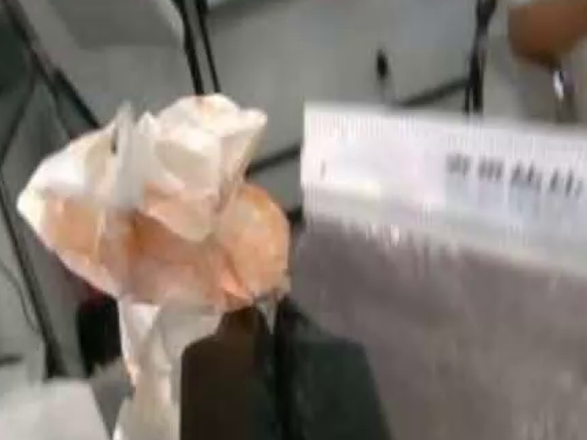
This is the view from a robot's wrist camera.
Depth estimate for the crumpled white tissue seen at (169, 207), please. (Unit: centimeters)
13.5 cm
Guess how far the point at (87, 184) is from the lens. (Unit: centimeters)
13.5 cm
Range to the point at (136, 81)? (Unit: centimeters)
265.2 cm
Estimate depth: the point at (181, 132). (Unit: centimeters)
14.0 cm
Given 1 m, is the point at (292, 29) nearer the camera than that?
No
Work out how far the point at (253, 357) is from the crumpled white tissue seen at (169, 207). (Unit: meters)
0.030 m
